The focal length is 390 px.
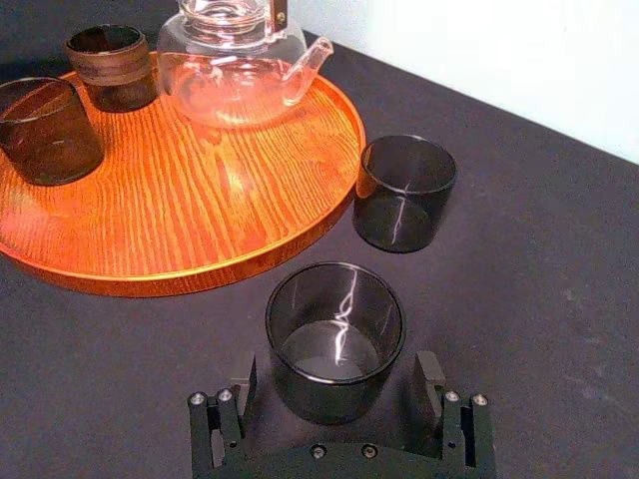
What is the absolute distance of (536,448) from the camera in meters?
0.199

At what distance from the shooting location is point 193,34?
0.331 metres

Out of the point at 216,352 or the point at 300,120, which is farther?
the point at 300,120

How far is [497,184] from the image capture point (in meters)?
0.340

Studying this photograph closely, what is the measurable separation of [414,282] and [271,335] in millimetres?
125

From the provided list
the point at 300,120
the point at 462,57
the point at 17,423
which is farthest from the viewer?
the point at 462,57

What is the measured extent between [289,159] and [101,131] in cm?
18.3

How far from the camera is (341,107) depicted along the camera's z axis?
402mm

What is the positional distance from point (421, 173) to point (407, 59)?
0.821 feet

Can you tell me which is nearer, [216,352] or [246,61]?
[216,352]

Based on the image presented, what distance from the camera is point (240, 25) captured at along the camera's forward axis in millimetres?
320

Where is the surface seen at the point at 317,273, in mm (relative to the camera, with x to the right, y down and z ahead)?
(-3, 15, 207)

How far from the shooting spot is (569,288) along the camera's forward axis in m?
0.268

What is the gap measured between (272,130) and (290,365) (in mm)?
268

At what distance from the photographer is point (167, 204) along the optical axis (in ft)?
1.000

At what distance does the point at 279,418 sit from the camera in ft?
0.675

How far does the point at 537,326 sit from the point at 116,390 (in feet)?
0.827

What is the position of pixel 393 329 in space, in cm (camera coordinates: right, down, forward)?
(3.6, 4.2, 19.8)

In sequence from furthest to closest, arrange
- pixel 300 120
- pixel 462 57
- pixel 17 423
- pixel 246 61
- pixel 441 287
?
1. pixel 462 57
2. pixel 300 120
3. pixel 246 61
4. pixel 441 287
5. pixel 17 423

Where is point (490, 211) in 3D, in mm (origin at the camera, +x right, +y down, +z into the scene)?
(136, -28, 316)

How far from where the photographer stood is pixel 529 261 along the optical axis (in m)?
0.282

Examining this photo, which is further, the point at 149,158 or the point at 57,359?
the point at 149,158

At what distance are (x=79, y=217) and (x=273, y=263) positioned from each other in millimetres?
154
